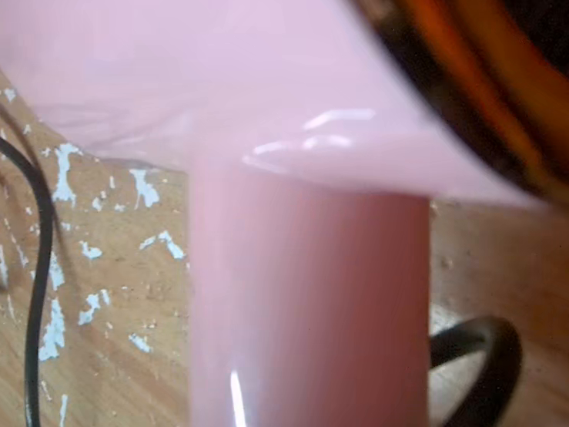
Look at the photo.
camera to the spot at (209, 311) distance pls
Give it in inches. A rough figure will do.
Approximately 3 in.
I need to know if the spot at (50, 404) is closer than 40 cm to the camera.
yep
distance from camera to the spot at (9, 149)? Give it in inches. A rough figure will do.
Estimated at 9 in.
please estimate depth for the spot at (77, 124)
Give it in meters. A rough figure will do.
It's roughly 0.07 m from the lens.
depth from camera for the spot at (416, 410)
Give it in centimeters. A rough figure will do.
The depth is 7 cm.
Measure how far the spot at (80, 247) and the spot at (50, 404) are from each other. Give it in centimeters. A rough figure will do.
Looks like 9 cm.
